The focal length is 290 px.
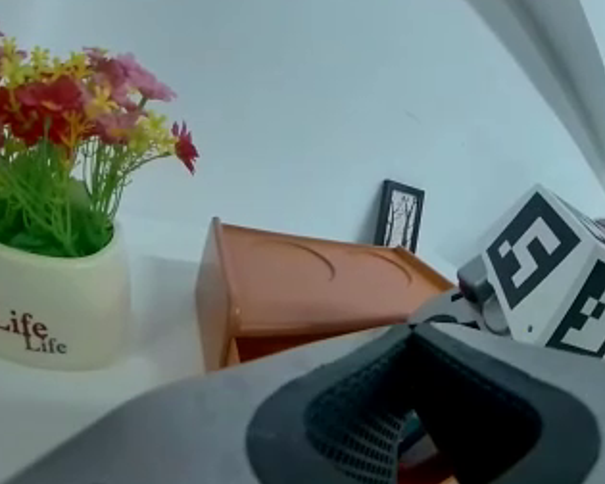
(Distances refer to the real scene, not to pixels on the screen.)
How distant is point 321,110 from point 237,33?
0.549 feet

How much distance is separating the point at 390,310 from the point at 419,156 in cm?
40.2

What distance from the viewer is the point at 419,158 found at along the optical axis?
21.28 inches

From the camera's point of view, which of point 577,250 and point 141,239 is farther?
point 141,239

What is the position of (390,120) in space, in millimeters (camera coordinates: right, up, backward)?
(152, 222, -479)

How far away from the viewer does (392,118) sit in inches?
18.84

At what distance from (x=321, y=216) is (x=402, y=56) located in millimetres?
325

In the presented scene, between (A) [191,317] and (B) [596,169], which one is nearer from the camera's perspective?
(A) [191,317]

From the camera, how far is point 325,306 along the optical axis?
23.4 centimetres

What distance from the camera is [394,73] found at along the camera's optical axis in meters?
0.439

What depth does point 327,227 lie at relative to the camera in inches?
20.85

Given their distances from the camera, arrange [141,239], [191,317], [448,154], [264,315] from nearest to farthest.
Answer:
[264,315] → [191,317] → [141,239] → [448,154]

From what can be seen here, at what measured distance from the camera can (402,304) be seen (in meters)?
0.270

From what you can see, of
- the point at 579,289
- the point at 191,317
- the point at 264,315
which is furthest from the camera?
the point at 191,317

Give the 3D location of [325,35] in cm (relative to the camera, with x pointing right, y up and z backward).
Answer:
(1.6, 30.6, -37.3)

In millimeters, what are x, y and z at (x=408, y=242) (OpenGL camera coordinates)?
(217, -7, -585)

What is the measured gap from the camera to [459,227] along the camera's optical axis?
0.689 m

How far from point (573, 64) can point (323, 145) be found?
2.983ft

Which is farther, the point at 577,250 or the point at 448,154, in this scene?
the point at 448,154

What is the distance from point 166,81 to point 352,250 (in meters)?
0.314

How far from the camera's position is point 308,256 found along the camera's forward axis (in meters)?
0.301

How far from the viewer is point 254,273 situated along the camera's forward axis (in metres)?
0.242

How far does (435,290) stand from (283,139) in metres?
0.305
